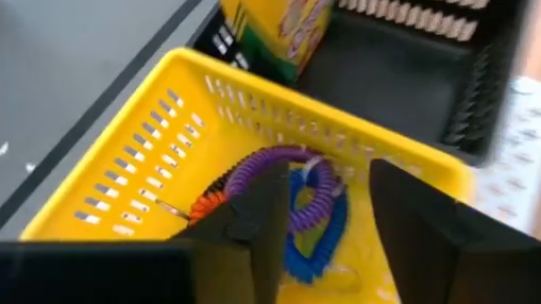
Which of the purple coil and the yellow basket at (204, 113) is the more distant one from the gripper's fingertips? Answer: The yellow basket
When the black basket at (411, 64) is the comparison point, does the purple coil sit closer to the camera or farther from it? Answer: Closer
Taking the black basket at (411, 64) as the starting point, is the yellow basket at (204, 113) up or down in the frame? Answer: Down
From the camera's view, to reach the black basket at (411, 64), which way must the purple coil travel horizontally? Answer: Right
